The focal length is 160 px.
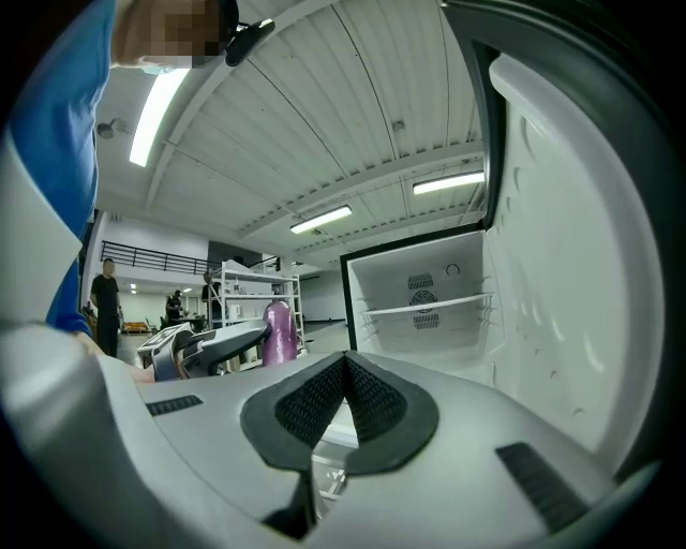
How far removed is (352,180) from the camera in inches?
84.73

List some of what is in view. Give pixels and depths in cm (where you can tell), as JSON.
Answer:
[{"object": "shelf", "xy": [423, 307], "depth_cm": 40.5}, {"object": "eggplant", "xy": [280, 332], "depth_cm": 18.6}, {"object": "hall", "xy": [106, 300]}]

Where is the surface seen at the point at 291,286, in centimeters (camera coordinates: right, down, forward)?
(-150.2, 44.0, 427.3)

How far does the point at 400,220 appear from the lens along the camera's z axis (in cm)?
371.3

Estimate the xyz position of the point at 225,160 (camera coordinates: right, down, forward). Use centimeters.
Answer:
(-146.5, -134.9, 146.4)

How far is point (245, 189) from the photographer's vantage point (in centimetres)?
204.8

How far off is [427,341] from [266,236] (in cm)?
394.9

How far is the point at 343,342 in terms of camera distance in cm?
422.2

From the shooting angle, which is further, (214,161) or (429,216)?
(429,216)

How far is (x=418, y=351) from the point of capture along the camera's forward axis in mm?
522

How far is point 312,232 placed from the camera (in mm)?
3209

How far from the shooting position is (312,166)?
6.262 ft

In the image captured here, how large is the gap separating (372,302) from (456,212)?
3.911 metres

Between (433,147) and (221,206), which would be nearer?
(433,147)

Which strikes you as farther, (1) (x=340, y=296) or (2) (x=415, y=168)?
(1) (x=340, y=296)

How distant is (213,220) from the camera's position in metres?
2.561

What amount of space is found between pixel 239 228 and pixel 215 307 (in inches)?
66.85

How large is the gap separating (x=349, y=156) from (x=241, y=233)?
2.752 m
